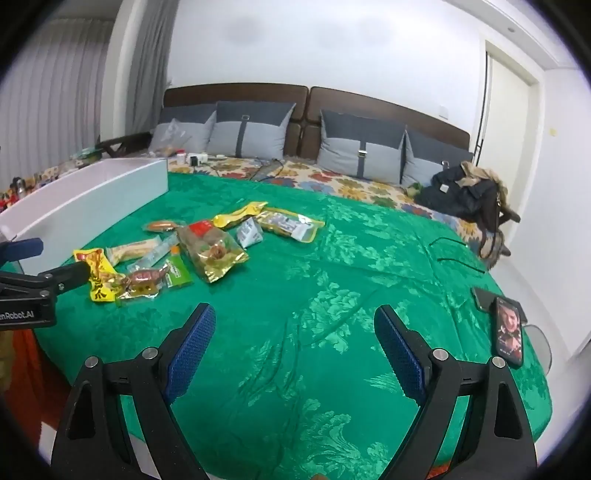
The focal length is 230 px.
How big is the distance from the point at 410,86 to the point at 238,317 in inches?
71.81

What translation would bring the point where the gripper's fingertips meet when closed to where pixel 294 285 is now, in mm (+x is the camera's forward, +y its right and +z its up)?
(198, 2, -23)

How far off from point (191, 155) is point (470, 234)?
1.62 m

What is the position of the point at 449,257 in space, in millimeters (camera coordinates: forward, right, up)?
(462, 385, -33)

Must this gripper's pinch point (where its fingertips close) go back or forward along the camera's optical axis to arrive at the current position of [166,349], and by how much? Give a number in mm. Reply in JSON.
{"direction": "back", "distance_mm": 60}

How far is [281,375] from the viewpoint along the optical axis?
0.669ft

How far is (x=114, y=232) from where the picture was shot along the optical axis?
0.38 m

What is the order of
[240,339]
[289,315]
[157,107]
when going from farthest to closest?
[157,107]
[289,315]
[240,339]

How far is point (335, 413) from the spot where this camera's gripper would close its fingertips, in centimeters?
13.7

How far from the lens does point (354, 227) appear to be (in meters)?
0.53

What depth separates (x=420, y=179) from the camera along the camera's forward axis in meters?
1.25

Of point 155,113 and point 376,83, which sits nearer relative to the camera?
point 376,83

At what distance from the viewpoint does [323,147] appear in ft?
4.45

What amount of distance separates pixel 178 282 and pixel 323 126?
1.38m

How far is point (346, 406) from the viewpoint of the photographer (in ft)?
0.58

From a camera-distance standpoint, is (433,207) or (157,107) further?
(157,107)

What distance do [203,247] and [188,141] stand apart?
1428mm

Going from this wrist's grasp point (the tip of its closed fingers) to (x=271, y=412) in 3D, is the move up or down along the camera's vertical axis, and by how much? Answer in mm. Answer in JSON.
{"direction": "down", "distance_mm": 118}

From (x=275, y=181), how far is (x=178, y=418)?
0.99 metres

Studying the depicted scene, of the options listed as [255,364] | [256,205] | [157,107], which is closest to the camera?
[255,364]

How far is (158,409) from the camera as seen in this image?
43mm

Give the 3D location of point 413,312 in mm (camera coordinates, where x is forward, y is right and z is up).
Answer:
(298, 183, -104)

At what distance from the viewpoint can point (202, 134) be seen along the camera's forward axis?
1.40 meters

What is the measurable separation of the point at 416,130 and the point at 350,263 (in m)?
1.45

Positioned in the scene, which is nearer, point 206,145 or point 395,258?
point 395,258

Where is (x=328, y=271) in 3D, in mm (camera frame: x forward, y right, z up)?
(366, 59, -44)

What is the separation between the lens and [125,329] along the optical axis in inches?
8.17
